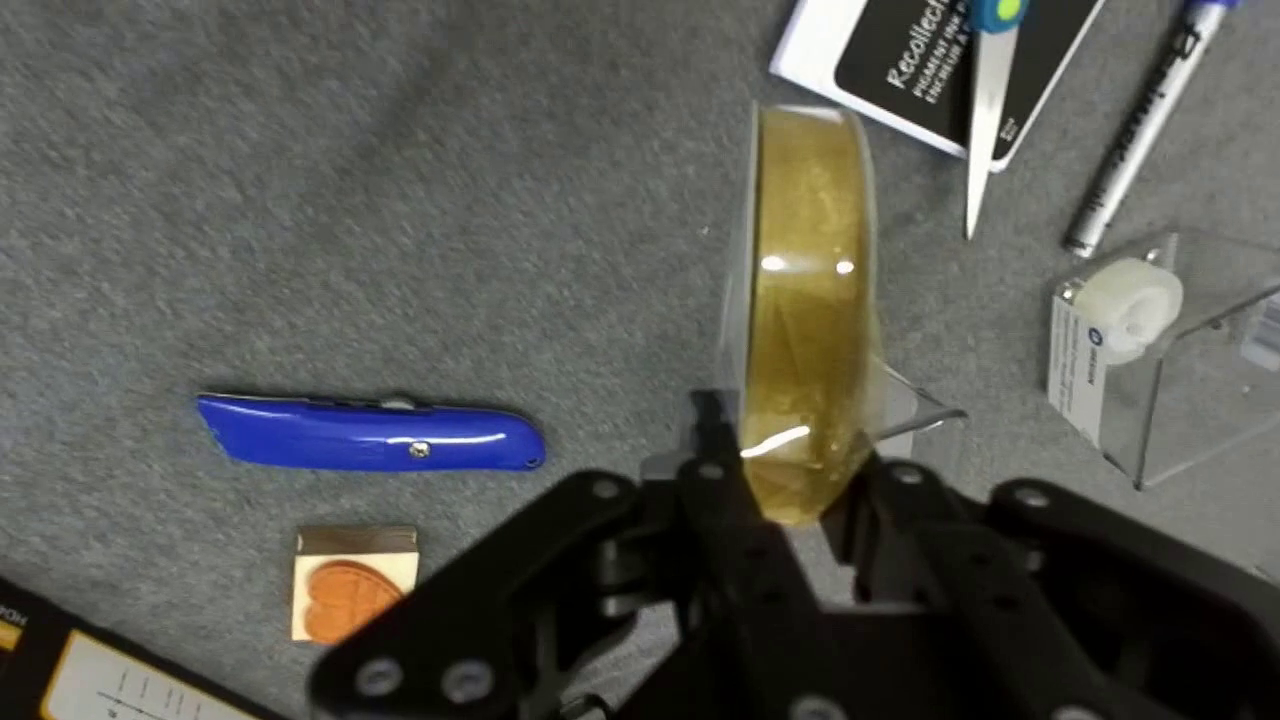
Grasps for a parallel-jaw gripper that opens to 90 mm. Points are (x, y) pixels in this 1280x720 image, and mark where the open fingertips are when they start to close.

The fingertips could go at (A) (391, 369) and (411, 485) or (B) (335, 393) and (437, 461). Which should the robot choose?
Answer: A

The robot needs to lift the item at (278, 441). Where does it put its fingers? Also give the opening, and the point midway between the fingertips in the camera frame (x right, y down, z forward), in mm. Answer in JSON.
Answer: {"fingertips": [[383, 480], [395, 374]], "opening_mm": 56, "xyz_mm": [-110, 29, 320]}

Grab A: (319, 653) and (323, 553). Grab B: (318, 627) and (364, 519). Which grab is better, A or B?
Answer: B

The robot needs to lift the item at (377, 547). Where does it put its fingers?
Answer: [[272, 573], [418, 577]]

